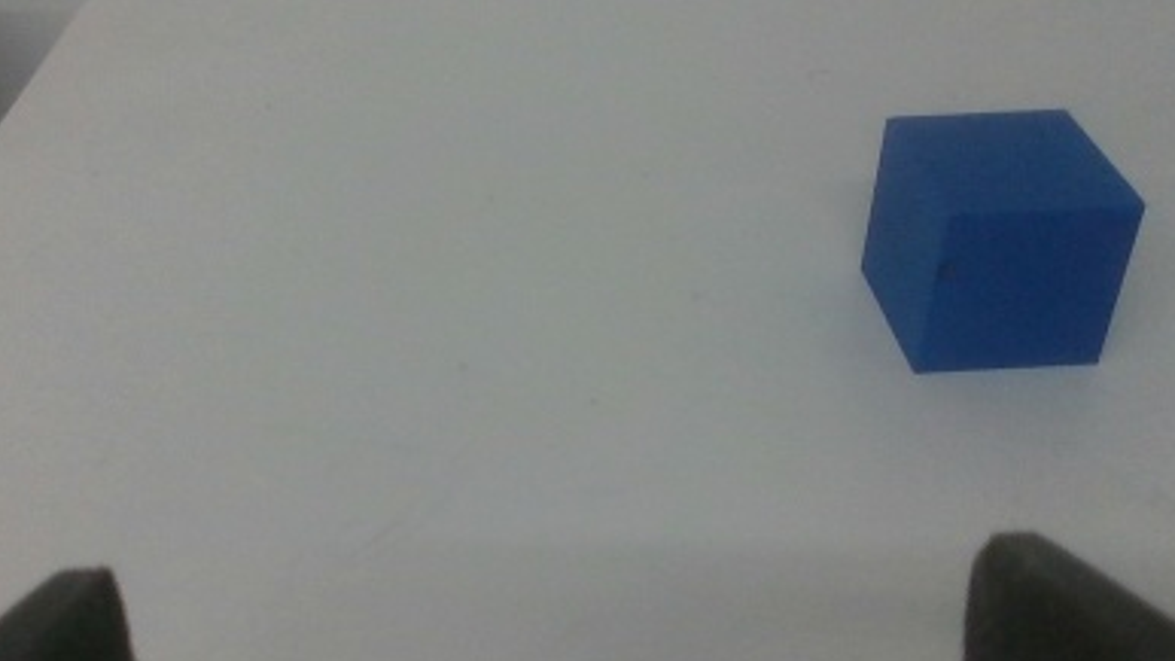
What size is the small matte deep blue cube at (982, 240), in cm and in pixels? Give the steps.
Real size ≈ 7.4 cm
Opposite edges: (865, 246), (1132, 234)
Apparent size = √((1132 − 865)² + (246 − 234)²) = 267 px
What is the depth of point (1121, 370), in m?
0.368
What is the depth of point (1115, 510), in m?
0.325
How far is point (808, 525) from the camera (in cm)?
32.2
